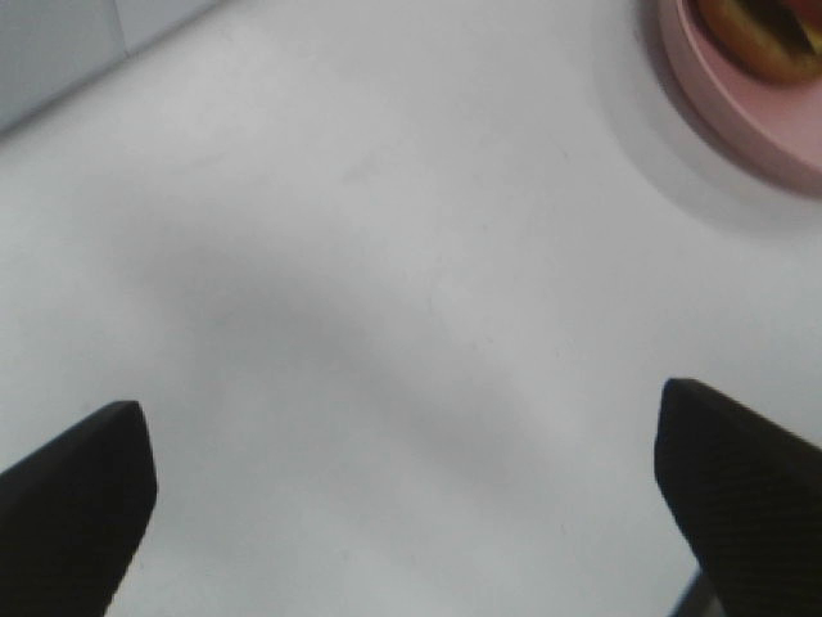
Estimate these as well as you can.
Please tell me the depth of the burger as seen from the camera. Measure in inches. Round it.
Roughly 13 inches.

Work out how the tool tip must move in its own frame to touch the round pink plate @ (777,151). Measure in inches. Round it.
You'd move 7 inches to the right, 1 inch up and 8 inches forward.

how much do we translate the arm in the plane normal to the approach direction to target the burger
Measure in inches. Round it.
8 inches to the right and 3 inches up should do it.

